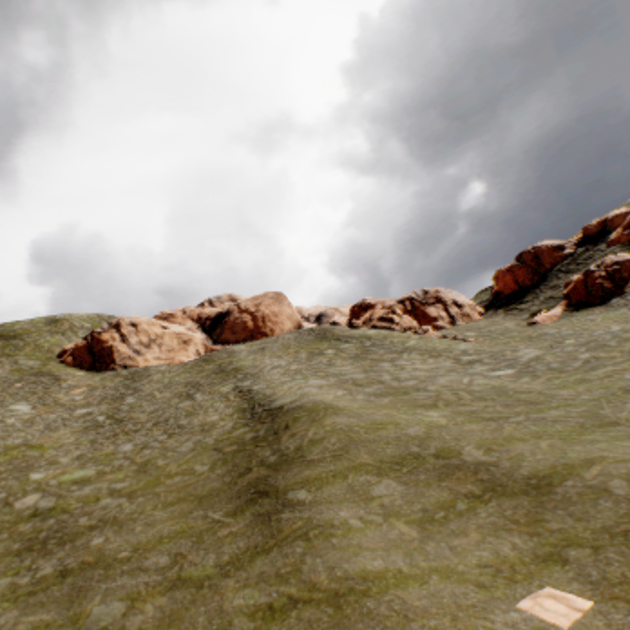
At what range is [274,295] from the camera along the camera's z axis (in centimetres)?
5991

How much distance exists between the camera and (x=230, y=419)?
98.8ft

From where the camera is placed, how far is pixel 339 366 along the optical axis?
37.8 m

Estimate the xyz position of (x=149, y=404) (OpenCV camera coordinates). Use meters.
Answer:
(-11.45, 6.27, 38.26)

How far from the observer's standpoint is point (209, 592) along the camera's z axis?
13644mm

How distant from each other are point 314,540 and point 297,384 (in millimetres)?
18136

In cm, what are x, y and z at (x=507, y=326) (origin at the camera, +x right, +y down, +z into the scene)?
(1512, 128, 4863)

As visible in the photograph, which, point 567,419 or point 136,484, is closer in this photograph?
point 567,419

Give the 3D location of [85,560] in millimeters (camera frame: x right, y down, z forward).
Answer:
(-7547, 8110, 17646)

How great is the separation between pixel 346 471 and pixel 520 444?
5.62 metres

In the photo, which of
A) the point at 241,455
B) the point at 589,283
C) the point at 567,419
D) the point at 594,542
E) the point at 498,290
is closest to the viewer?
the point at 594,542

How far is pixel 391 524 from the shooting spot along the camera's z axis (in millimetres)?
15399

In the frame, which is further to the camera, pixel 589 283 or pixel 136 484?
pixel 589 283

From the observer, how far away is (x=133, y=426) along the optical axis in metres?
34.2

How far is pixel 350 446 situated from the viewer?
20.7 meters

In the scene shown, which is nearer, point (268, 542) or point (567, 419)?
point (268, 542)

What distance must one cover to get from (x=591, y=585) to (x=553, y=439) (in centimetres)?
819

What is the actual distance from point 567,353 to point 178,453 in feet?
71.3

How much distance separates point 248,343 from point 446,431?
116 feet

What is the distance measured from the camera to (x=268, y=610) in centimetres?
1211

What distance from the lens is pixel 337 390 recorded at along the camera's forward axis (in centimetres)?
3039

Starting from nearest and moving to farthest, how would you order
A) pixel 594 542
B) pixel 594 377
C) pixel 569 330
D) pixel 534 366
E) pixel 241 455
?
pixel 594 542, pixel 241 455, pixel 594 377, pixel 534 366, pixel 569 330

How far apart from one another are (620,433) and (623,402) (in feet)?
13.1
